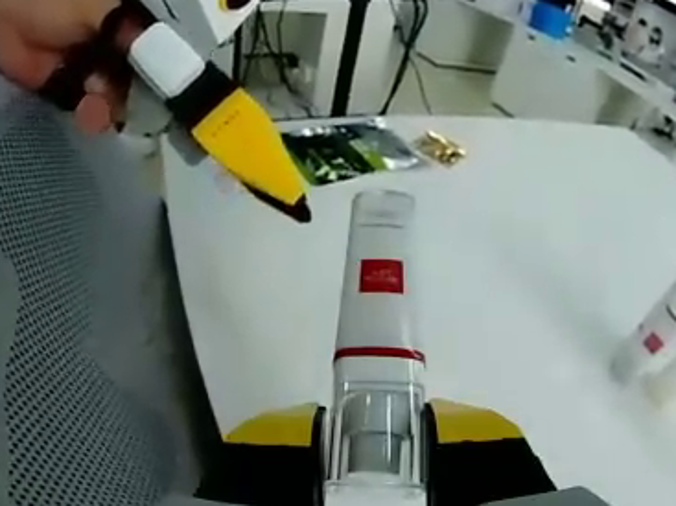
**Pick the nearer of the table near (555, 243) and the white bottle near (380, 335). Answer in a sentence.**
Of the table near (555, 243) and the white bottle near (380, 335), the shallower in depth is the white bottle.

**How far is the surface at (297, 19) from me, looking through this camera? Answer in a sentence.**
The camera is separated from the surface at (297, 19) by 182.8cm.

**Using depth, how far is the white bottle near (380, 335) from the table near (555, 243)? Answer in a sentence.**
The white bottle near (380, 335) and the table near (555, 243) sit about 35.3cm from each other.

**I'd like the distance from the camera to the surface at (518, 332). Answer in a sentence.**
The surface at (518, 332) is at a depth of 28.8cm.

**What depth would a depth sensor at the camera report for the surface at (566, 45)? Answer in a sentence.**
The surface at (566, 45) lies at roughly 229.2cm from the camera.

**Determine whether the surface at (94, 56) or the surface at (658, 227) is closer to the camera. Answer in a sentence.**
Of the surface at (94, 56) and the surface at (658, 227), the shallower in depth is the surface at (94, 56).

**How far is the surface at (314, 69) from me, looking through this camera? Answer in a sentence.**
The camera depth at the surface at (314, 69) is 187.2cm.

